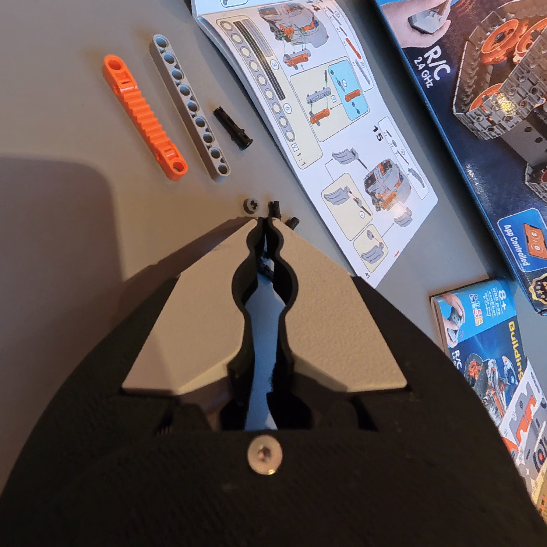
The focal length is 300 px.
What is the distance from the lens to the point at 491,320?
258mm

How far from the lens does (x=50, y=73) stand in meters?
0.109

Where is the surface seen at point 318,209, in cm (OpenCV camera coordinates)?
(2.7, -3.9, 17.4)

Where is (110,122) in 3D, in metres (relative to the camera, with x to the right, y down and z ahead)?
(-0.069, -0.065, 0.119)

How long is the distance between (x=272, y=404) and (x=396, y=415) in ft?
0.298

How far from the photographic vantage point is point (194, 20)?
0.478 feet

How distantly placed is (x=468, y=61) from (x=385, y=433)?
26.0 centimetres

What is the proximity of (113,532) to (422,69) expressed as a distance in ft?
0.949

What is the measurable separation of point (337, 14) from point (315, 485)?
27.0cm

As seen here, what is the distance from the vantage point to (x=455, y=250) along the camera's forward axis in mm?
255

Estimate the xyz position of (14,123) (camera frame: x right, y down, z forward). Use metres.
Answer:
(-0.094, -0.055, 0.102)

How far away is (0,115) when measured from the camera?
0.327ft

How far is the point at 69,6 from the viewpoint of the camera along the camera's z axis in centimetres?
11.4

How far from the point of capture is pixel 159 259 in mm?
125

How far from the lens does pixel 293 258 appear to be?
0.343 ft

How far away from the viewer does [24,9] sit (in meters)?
0.106
